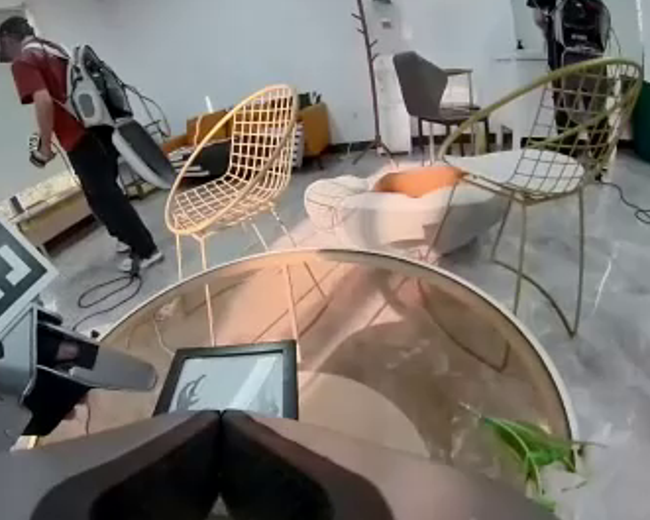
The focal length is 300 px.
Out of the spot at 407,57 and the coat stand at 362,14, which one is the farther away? The coat stand at 362,14.
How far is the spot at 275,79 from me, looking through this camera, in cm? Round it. About 315 cm.
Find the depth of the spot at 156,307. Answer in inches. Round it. About 19 in.
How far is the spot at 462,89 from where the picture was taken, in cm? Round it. About 259 cm.
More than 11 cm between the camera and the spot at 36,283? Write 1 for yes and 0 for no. 1
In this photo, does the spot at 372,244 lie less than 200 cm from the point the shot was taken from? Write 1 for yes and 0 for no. 1
